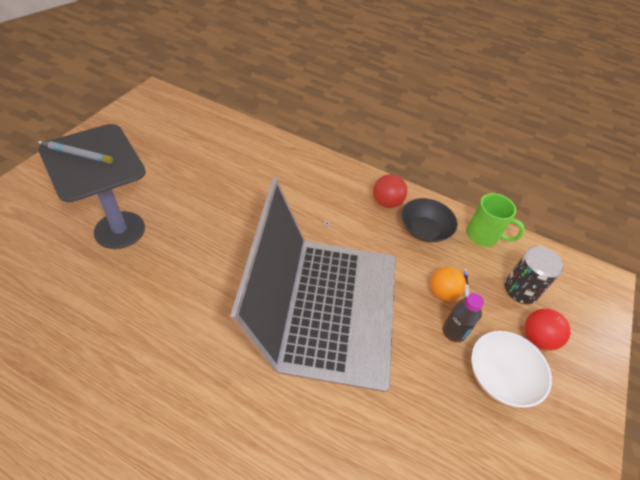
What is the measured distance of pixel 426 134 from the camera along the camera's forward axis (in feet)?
7.796

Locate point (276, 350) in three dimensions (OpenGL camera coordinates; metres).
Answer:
(-0.076, -0.193, -0.789)

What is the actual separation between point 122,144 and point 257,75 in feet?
6.254

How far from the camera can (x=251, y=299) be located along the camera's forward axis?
712mm

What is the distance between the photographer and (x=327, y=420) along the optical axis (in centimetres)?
75.5

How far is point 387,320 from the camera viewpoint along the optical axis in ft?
2.857

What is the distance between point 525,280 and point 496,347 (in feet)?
0.480

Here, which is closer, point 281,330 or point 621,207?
point 281,330

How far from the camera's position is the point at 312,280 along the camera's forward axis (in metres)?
0.912

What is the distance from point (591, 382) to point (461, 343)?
0.802 feet

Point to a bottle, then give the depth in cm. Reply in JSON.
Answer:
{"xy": [463, 318], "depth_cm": 80.6}

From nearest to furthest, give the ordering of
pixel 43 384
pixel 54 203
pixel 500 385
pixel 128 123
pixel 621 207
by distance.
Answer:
pixel 43 384
pixel 500 385
pixel 54 203
pixel 128 123
pixel 621 207

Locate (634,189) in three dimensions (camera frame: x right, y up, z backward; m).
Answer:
(1.565, 0.251, -2.244)

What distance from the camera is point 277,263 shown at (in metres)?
0.821

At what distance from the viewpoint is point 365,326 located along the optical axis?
0.858 meters

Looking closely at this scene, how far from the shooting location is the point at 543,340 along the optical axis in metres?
0.831

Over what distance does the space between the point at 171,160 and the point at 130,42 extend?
200.2 cm

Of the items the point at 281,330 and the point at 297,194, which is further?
the point at 297,194

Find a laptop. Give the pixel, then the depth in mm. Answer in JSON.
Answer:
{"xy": [316, 303], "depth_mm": 879}
